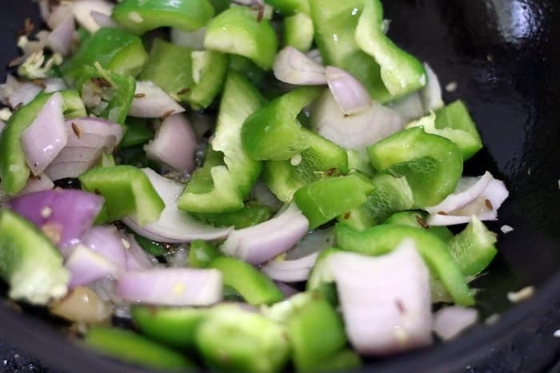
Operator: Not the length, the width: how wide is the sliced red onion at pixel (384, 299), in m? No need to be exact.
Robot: About 0.03 m.
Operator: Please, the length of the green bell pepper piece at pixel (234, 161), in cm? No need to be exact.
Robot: About 4 cm.
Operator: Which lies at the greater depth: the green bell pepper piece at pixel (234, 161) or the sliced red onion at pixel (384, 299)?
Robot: The green bell pepper piece.
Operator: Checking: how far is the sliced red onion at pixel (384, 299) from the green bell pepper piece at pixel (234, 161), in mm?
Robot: About 78 mm.
